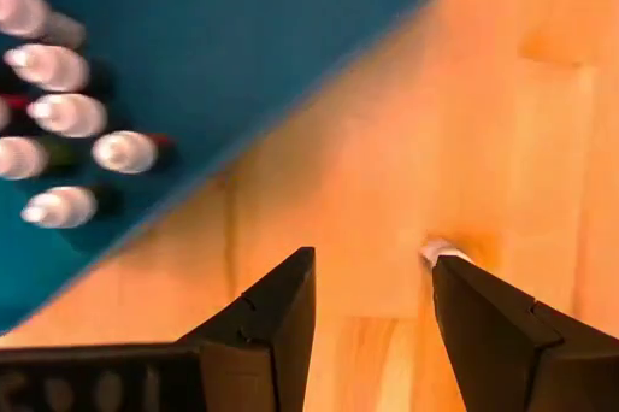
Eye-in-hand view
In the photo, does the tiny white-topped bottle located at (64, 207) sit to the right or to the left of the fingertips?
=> Left.
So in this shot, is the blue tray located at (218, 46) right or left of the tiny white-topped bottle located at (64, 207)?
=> Right.
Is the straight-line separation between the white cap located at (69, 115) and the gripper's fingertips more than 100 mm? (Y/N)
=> Y.
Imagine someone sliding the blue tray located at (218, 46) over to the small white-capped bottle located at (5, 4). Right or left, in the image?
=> Left.
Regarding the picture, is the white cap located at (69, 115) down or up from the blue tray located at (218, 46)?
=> Down.
